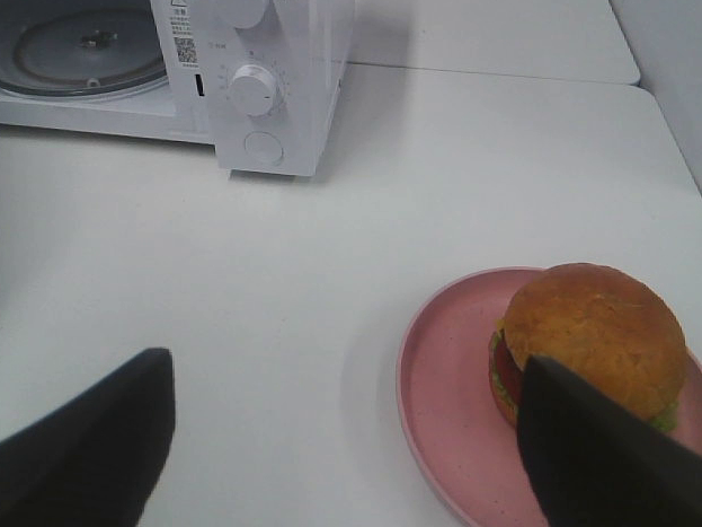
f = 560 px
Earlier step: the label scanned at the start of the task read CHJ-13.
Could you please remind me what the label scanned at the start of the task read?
CHJ-13
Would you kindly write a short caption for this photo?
Burger on a plate near a microwave
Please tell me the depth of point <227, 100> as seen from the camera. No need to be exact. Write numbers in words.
forty-seven centimetres
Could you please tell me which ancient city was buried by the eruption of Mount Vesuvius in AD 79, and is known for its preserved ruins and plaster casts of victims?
Pompeii
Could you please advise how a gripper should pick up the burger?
Gently, from the sides, without squashing it
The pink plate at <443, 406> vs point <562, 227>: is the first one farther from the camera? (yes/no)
no
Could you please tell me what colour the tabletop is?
The tabletop is white.
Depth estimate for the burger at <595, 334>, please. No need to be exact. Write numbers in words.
thirty-one centimetres
